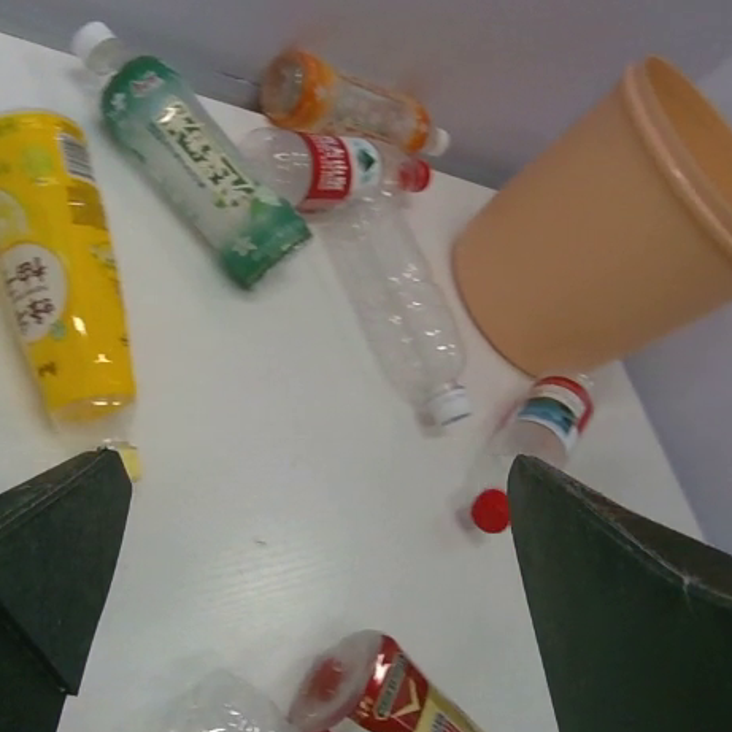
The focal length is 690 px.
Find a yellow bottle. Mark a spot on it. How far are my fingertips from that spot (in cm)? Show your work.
Where the fingertips would meet: pixel (314, 465), depth ~ 14.9 cm
Yellow bottle: pixel (43, 218), depth ~ 37.1 cm
Ahead = object depth - fingertip depth = 37.1 - 14.9 = 22.2 cm
Right of the fingertips ~ -15.4 cm
Down from the fingertips ~ -10.9 cm
Straight-line distance = sqrt(ahead**2 + right**2 + down**2) = sqrt(22.2**2 + (-15.4)**2 + (-10.9)**2) = 29.1 cm
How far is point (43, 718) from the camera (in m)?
0.109
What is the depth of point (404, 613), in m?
0.476
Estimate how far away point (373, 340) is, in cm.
59.0
